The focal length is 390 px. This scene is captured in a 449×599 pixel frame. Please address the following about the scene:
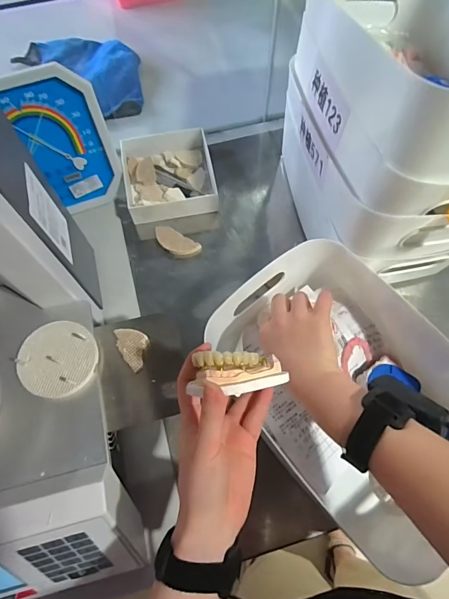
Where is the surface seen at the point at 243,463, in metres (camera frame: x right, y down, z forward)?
(0.016, 0.133, 0.314)

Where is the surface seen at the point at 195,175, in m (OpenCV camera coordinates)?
(-0.046, -0.195, 0.613)

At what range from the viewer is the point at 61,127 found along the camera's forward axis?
0.533m

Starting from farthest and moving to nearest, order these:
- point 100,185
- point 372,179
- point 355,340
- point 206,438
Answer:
point 100,185
point 355,340
point 372,179
point 206,438

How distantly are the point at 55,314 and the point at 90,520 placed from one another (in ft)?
0.716

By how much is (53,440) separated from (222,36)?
750mm

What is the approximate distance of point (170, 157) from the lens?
62.4cm

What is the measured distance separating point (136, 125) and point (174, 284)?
303 millimetres

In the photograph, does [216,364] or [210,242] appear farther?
[210,242]

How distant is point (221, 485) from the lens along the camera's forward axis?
280 mm

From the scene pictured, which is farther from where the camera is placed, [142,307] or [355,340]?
[142,307]

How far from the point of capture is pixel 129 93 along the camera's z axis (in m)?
0.681

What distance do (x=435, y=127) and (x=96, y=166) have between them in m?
0.449

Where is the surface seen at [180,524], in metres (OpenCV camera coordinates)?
(-0.031, 0.161, 0.278)

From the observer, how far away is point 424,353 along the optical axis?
0.436 meters

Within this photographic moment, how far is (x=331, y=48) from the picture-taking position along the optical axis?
0.394 metres

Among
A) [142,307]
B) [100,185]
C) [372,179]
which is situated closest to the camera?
[372,179]

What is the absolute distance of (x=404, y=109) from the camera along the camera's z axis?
1.009 ft

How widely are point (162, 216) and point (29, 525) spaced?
0.413 meters

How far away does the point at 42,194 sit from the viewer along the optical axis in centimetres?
39.1

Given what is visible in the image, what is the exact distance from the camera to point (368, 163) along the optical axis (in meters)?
0.366

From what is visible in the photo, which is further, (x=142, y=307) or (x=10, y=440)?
(x=142, y=307)

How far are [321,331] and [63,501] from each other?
0.274m
